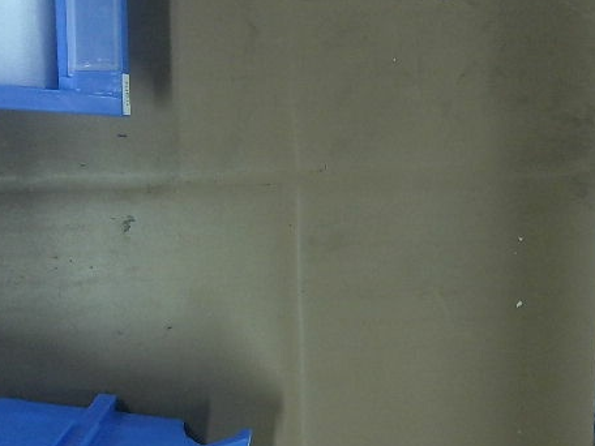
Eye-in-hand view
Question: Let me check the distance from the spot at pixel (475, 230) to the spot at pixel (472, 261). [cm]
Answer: about 2 cm

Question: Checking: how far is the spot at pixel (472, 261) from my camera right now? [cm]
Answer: about 44 cm

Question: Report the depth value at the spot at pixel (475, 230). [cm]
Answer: about 44 cm

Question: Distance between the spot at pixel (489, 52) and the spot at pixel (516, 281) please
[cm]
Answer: about 17 cm

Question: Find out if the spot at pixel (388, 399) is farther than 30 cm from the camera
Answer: yes

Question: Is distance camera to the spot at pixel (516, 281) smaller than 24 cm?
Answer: no

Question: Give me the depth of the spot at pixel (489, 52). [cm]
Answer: about 43 cm

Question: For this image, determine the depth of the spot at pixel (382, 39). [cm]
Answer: about 42 cm

